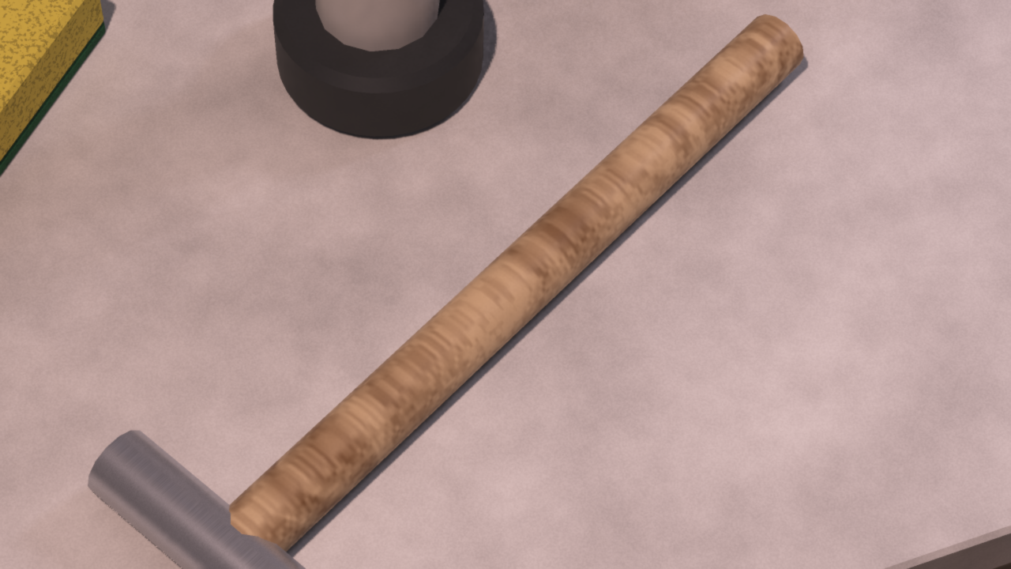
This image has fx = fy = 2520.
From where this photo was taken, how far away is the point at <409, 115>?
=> ~96.1 cm
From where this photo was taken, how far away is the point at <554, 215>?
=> ~92.6 cm
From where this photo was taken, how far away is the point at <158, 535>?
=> ~85.6 cm
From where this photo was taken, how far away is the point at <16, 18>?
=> ~96.1 cm
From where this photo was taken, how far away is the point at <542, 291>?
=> ~91.3 cm
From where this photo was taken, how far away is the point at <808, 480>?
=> ~89.4 cm
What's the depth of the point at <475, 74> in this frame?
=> ~97.8 cm
